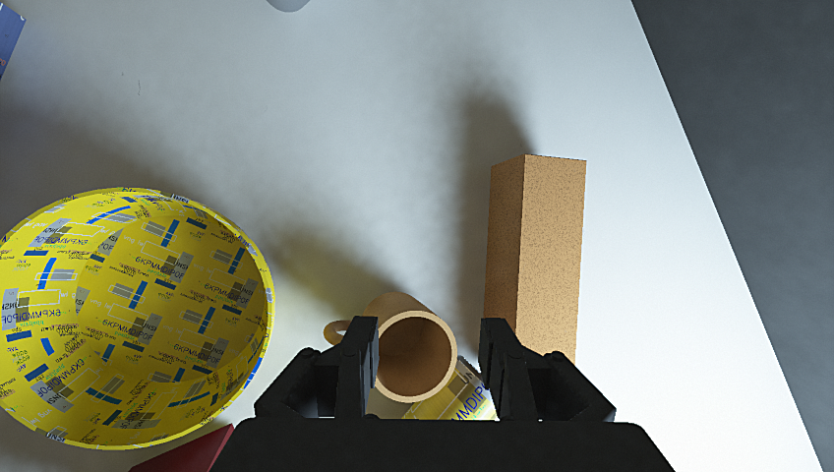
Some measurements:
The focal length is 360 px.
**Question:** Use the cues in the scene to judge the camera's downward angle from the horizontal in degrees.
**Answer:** 77 degrees

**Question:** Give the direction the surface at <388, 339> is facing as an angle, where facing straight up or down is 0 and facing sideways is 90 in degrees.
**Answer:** 0 degrees

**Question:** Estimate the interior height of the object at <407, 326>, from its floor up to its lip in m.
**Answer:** 0.088 metres

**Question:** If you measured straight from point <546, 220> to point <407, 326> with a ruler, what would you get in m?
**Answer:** 0.172 metres

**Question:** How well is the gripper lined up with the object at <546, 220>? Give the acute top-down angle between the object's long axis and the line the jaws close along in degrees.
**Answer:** 88 degrees

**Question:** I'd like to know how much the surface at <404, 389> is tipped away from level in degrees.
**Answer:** 90 degrees

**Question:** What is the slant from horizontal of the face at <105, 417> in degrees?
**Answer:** 82 degrees

